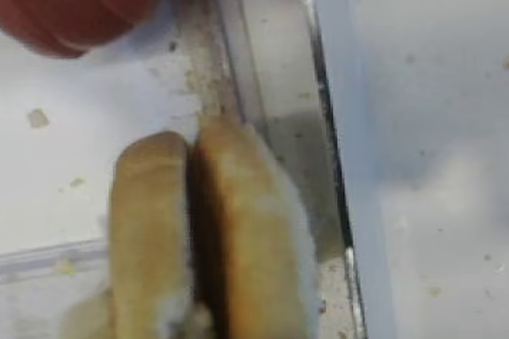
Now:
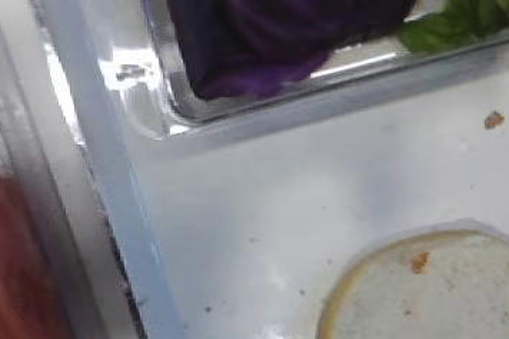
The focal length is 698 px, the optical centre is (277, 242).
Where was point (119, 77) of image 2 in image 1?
out of view
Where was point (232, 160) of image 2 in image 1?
out of view
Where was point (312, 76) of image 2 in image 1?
out of view
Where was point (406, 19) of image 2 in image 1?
out of view
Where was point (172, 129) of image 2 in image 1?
out of view
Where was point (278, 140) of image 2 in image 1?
out of view
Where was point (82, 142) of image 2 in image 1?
out of view
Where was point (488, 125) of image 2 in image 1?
out of view
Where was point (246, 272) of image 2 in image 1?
out of view
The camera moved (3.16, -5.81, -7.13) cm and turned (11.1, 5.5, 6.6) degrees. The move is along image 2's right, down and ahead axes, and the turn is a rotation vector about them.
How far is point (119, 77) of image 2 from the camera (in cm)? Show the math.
In image 1: out of view, so can't triangulate
Depth by eye: about 24.2 cm
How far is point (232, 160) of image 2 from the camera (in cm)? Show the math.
In image 1: out of view, so can't triangulate
Depth by eye: about 24.8 cm
